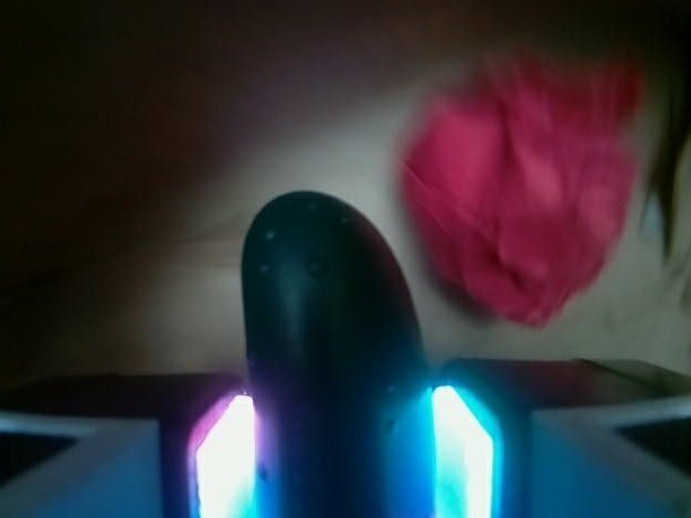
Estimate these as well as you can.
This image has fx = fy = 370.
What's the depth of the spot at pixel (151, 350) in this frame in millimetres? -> 100
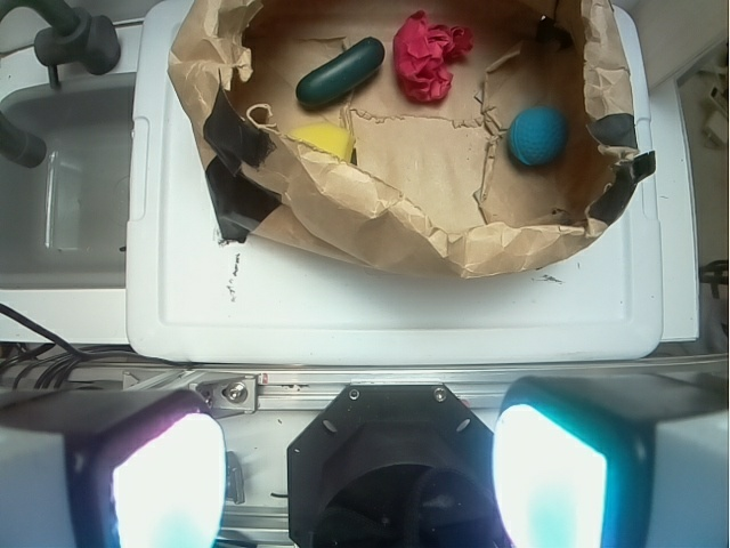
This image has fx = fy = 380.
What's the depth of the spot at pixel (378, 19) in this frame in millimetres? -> 282
